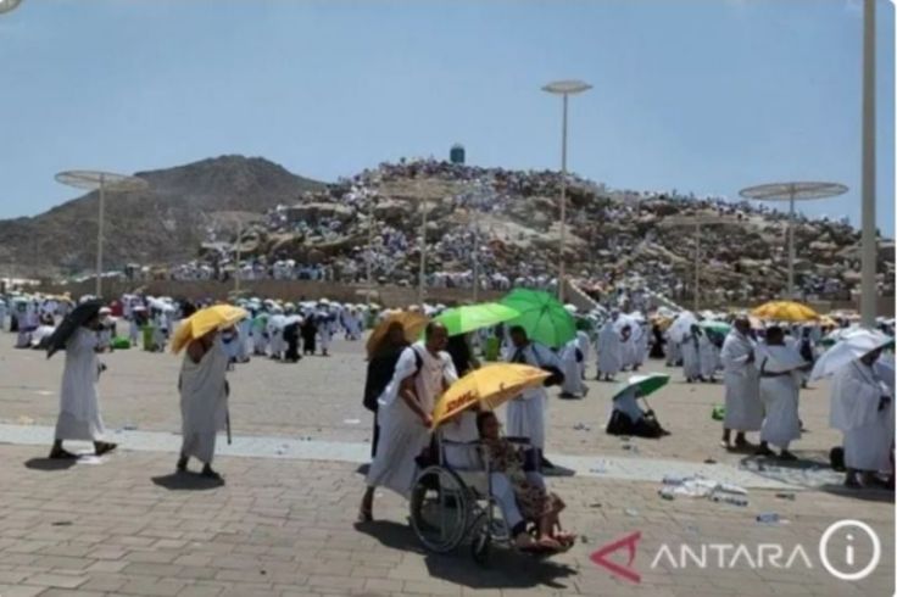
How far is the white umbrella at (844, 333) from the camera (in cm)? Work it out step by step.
Endpoints: (825, 340), (858, 325)
Physical size: about 36.2 cm
Apparent size = sqrt((858 - 825)^2 + (340 - 325)^2) = 36 px
Focal length: about 980 px
Distance from the camera = focal length * physical size / apparent size = 980 * 36.2 / 36 = 985.4 cm
